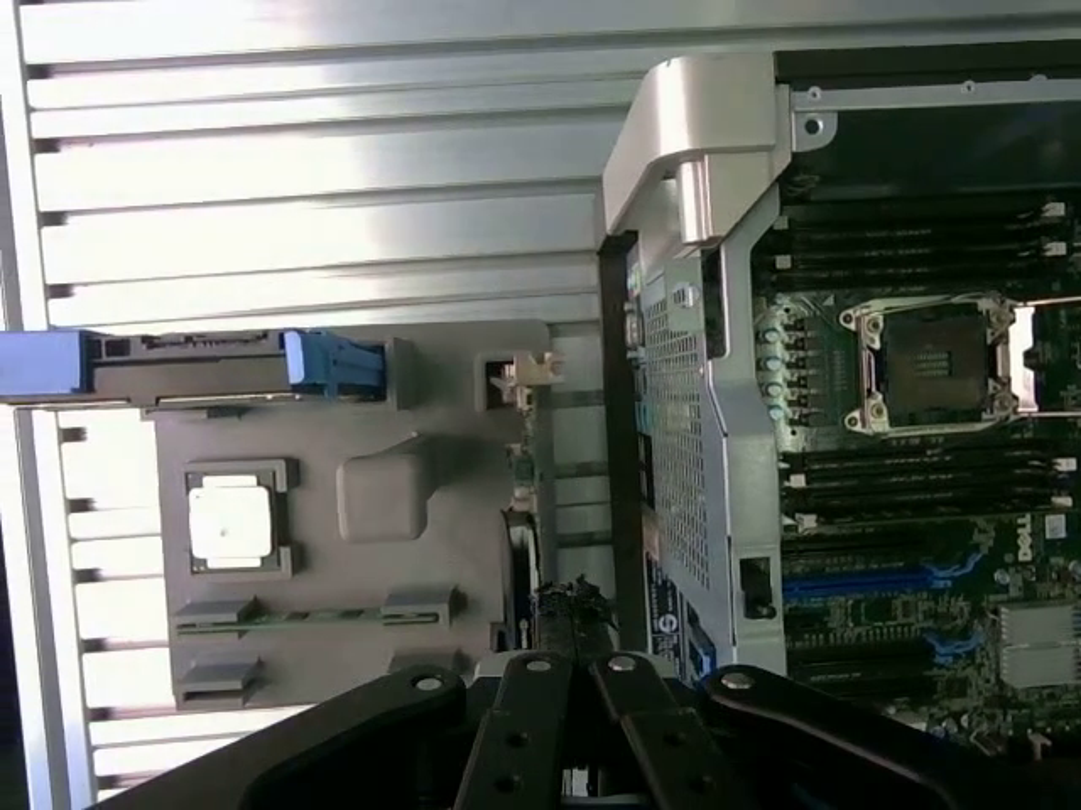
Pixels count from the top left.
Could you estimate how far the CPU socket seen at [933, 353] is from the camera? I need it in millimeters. 358 millimeters
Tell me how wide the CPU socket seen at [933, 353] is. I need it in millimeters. 81 millimeters
